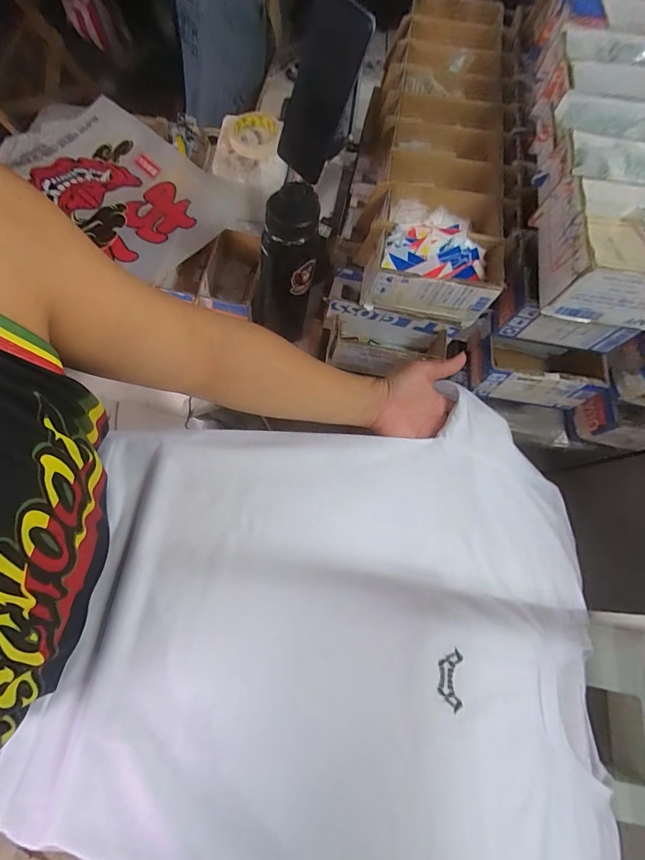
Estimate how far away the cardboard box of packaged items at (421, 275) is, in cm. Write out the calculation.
Edge pixels: (357, 257), (502, 288)
True span ≈ 19.2 cm
Apparent span = √((502 − 357)² + (288 − 257)²) = 148 px
Focal length ≈ 400 px
Depth = focal length × true span / apparent span = 400 × 19.2 / 148 = 51.9 cm
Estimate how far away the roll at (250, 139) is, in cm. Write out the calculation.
Edge pixels: (227, 136), (278, 135)
True span ≈ 9.2 cm
Apparent span = √((278 − 227)² + (136 − 135)²) = 51 px
Depth = focal length × true span / apparent span = 400 × 9.2 / 51 = 72.2 cm
